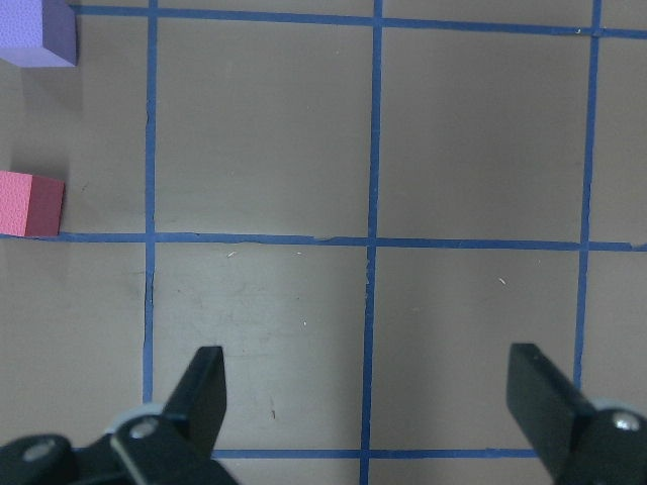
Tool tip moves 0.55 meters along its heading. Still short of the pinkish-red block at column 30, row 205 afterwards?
nope

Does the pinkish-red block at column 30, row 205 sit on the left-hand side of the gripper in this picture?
yep

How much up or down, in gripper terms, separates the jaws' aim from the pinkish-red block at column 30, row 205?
0.01 meters up

